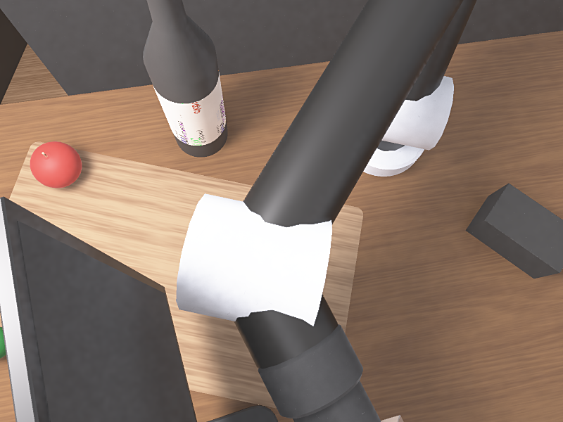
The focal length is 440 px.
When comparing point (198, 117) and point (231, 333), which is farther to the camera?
point (231, 333)

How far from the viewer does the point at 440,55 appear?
0.48 m

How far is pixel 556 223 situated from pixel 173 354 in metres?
0.50

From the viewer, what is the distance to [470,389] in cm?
56.5

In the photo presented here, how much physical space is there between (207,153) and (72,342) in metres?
0.44

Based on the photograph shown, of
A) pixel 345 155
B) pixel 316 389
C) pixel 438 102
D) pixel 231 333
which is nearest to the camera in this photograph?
pixel 316 389

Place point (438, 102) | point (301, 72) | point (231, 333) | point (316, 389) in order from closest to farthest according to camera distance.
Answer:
point (316, 389) → point (438, 102) → point (231, 333) → point (301, 72)

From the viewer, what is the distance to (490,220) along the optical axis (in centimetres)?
57.0

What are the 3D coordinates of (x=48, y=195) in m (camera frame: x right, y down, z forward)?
(-0.320, -0.021, 0.609)

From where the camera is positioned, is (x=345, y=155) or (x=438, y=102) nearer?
(x=345, y=155)

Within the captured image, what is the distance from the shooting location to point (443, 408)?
557mm

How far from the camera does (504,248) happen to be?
59.4 centimetres

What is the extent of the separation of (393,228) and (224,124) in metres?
0.27

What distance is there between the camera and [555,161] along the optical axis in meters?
0.66

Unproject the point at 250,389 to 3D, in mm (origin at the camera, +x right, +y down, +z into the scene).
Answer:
(-39, 223, 552)

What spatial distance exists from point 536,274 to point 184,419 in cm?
48.2

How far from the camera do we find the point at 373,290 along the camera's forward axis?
0.59 m

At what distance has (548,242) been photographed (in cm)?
56.5

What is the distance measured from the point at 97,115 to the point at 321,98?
428 millimetres

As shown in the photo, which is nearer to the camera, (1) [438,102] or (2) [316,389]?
(2) [316,389]

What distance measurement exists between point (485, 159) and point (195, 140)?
0.42m

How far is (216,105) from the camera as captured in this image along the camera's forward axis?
532mm

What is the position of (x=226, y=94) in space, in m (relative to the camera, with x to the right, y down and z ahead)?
(-0.082, -0.175, 0.666)
